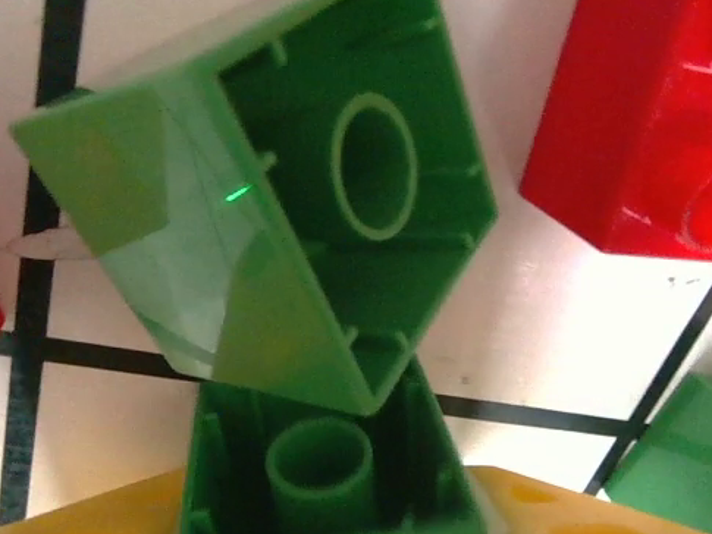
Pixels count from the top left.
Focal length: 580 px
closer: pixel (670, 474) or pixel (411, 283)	pixel (411, 283)
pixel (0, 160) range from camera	64 mm
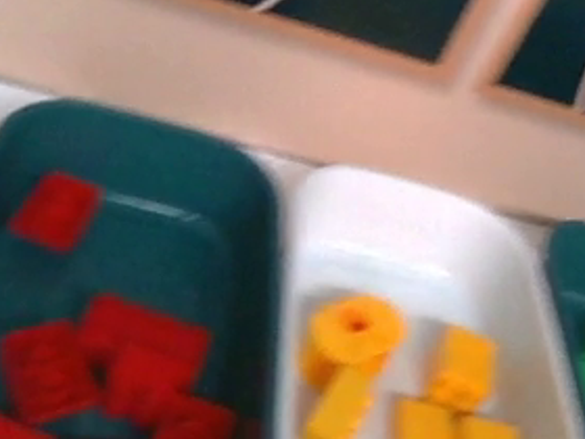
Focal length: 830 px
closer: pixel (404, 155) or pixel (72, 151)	pixel (72, 151)
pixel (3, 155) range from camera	454 mm
